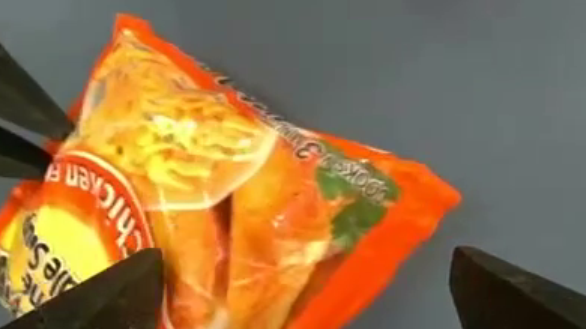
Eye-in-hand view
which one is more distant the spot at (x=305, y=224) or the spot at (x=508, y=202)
The spot at (x=508, y=202)
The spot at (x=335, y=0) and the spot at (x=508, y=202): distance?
90 millimetres
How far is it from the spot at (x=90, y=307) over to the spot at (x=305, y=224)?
51 millimetres
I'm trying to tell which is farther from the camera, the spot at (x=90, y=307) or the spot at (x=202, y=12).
The spot at (x=202, y=12)
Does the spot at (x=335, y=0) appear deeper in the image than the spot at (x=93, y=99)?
Yes
